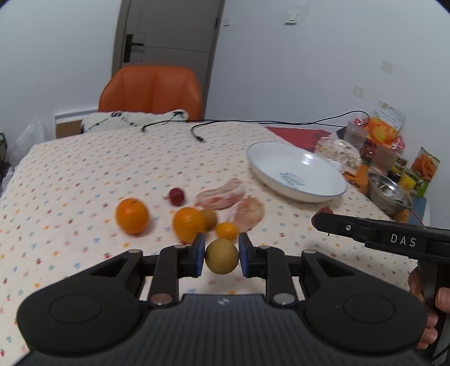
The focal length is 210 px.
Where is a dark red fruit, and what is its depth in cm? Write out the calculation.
Location: (175, 194)
Opposite edges: (176, 187), (176, 205)
Span in pixels = 205 - 187 = 18 px
Physical span: about 2.5 cm
Distance = focal length * physical span / span in pixels = 210 * 2.5 / 18 = 29.2 cm
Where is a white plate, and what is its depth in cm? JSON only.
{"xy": [294, 172], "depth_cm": 42.6}
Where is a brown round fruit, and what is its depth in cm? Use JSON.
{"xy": [221, 254], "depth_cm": 13.5}
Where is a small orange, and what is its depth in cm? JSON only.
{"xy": [132, 214], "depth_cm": 21.4}
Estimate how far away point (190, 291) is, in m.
0.182
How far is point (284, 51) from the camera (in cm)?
104.2
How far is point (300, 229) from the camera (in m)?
0.285
